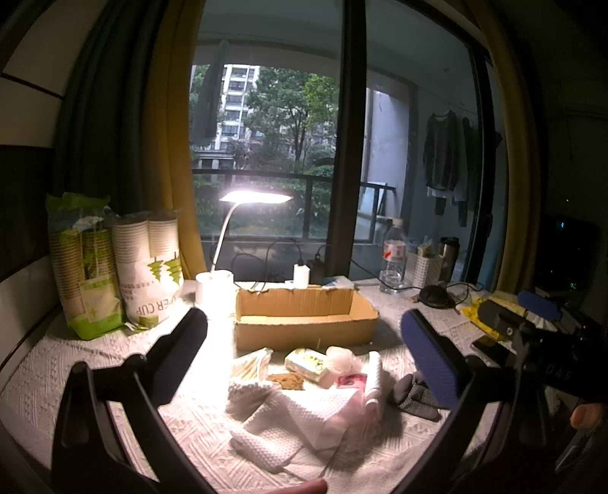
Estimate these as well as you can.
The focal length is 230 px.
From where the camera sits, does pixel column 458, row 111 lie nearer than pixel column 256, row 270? nope
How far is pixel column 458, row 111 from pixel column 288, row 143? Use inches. 60.1
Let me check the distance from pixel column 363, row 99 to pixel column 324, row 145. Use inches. 8.4
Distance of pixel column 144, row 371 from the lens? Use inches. 2.3
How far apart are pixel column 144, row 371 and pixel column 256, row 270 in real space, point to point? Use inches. 27.4
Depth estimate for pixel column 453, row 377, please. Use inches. 2.3
